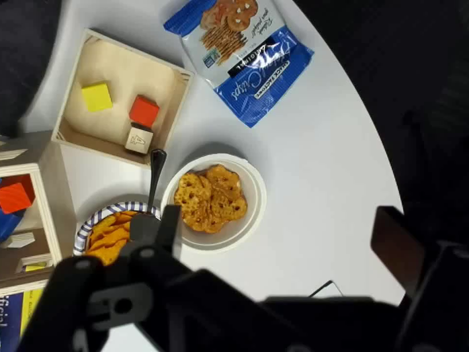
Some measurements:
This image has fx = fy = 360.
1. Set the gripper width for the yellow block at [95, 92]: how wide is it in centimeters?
3.0 centimeters
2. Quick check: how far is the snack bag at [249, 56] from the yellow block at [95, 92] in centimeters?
20.7 centimeters
